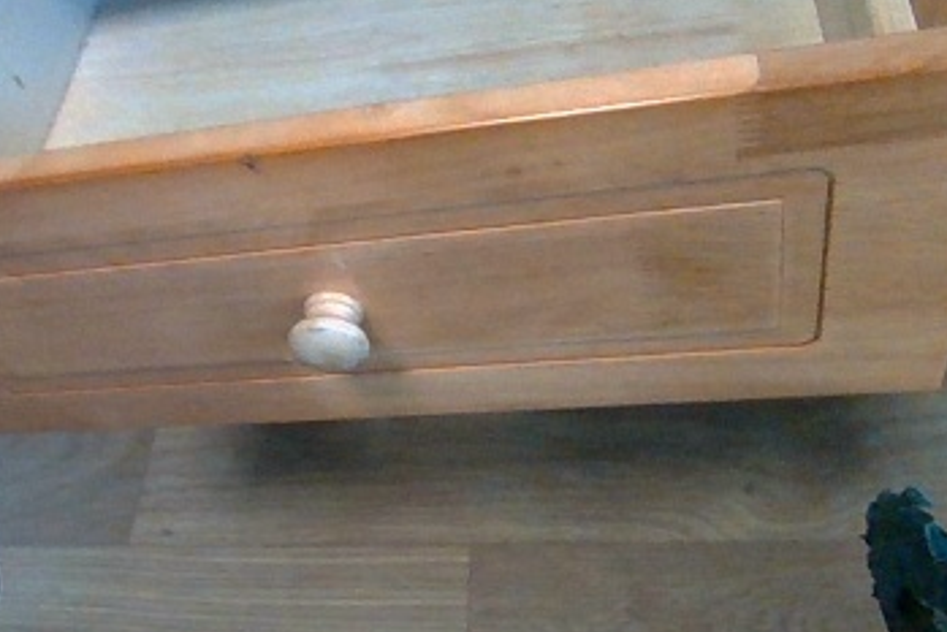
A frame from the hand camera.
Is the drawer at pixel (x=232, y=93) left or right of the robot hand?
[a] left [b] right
[a] left

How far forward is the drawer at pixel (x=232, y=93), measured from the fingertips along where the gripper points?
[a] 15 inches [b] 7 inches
[a] 15 inches

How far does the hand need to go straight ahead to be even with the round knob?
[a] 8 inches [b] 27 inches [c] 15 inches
[a] 8 inches

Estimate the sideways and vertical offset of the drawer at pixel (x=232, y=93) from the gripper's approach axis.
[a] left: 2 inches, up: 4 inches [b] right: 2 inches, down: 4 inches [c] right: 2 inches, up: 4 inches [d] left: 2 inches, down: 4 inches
[d] left: 2 inches, down: 4 inches

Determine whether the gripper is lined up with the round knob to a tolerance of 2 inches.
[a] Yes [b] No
[b] No

